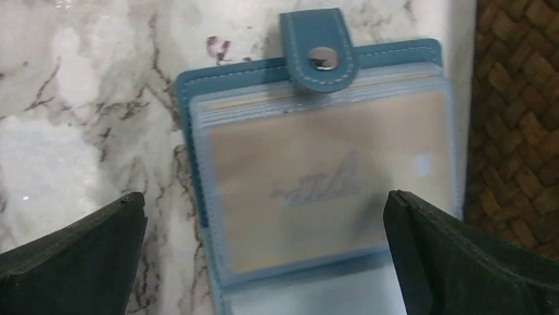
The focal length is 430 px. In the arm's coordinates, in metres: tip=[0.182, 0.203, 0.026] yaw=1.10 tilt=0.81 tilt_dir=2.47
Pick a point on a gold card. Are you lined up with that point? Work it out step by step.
Gold card: pixel (305, 179)
Going straight down, the gripper lands at: (266, 203)
Gap right in the image: about 0.014 m
Gap up in the image: about 0.008 m
Image right, in the arm's axes = (cos(yaw), sin(yaw)) = (cos(1.10), sin(1.10)) = (0.454, 0.891)
Image up, in the arm's axes = (-sin(yaw), cos(yaw)) = (-0.891, 0.454)
Move = gap right * image right + gap up * image up = 0.014 * (0.454, 0.891) + 0.008 * (-0.891, 0.454) = (-0.001, 0.016) m
Target = tip + move = (0.182, 0.203) + (-0.001, 0.016) = (0.181, 0.219) m
Distance to move = sqrt((-0.001)^2 + 0.016^2) = 0.016 m
Lined up (within 0.02 m)? 0.016 < 0.02, so yes
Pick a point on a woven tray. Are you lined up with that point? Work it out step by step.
Woven tray: pixel (548, 117)
Going straight down, the gripper lands at: (266, 203)
Gap right in the image: about 0.087 m
Gap up in the image: about 0.028 m
Image right, in the arm's axes = (cos(yaw), sin(yaw)) = (cos(1.10), sin(1.10)) = (0.454, 0.891)
Image up, in the arm's axes = (-sin(yaw), cos(yaw)) = (-0.891, 0.454)
Move = gap right * image right + gap up * image up = 0.087 * (0.454, 0.891) + 0.028 * (-0.891, 0.454) = (0.015, 0.090) m
Target = tip + move = (0.182, 0.203) + (0.015, 0.090) = (0.197, 0.293) m
Distance to move = sqrt(0.015^2 + 0.090^2) = 0.091 m
Lined up (within 0.02 m)? 0.091 >= 0.02, so no
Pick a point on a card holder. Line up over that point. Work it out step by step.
Card holder: pixel (303, 138)
Going straight down, the gripper lands at: (266, 203)
Gap right in the image: about 0.013 m
Gap up in the image: about 0.022 m
Image right, in the arm's axes = (cos(yaw), sin(yaw)) = (cos(1.10), sin(1.10)) = (0.454, 0.891)
Image up, in the arm's axes = (-sin(yaw), cos(yaw)) = (-0.891, 0.454)
Move = gap right * image right + gap up * image up = 0.013 * (0.454, 0.891) + 0.022 * (-0.891, 0.454) = (-0.014, 0.022) m
Target = tip + move = (0.182, 0.203) + (-0.014, 0.022) = (0.168, 0.225) m
Distance to move = sqrt((-0.014)^2 + 0.022^2) = 0.026 m
Lined up to begin with (within 0.02 m)? 0.026 >= 0.02, so no
